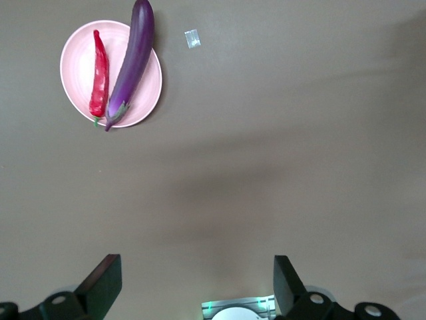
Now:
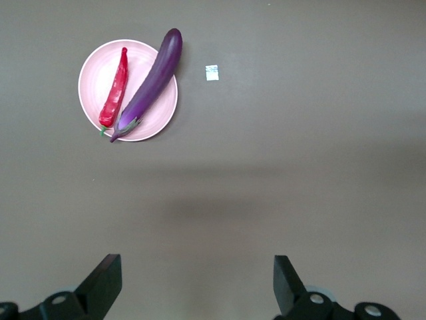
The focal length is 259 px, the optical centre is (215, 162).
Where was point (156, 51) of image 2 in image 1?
[129, 27]
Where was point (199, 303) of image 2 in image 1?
[224, 271]
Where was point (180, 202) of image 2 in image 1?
[187, 178]
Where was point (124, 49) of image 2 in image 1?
[96, 31]
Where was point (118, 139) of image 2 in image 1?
[113, 126]
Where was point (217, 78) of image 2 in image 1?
[199, 43]
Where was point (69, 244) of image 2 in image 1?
[91, 235]
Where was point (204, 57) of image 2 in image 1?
[181, 22]
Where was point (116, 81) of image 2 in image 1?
[97, 68]
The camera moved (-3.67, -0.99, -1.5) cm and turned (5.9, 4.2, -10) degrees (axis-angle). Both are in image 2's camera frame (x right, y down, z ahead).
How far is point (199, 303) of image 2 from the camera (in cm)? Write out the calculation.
In image 1: (224, 271)
Lens distortion: small
Without the rotation = (224, 271) rotated by (-5.9, -4.2, 10) degrees = (183, 302)
Disparity in x = 183 − 199 = -16 px
Pixels from centre = 183 − 215 = -32 px
Depth = (focal length × move right − pixels from centre × move ahead) ÷ disparity = (259 × (-3.67) − (-32) × (-1.5)) ÷ (-16) = (-950.53 − 48) ÷ (-16) = -998.53 ÷ (-16) = 62.4 cm
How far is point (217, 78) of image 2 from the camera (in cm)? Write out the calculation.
In image 1: (199, 43)
Lens distortion: small
Without the rotation = (199, 43) rotated by (-5.9, -4.2, 10) degrees = (199, 71)
Disparity in x = 199 − 217 = -18 px
Pixels from centre = 199 − 215 = -16 px
Depth = (focal length × move right − pixels from centre × move ahead) ÷ disparity = (259 × (-3.67) − (-16) × (-1.5)) ÷ (-18) = (-950.53 − 24) ÷ (-18) = -974.53 ÷ (-18) = 54.1 cm
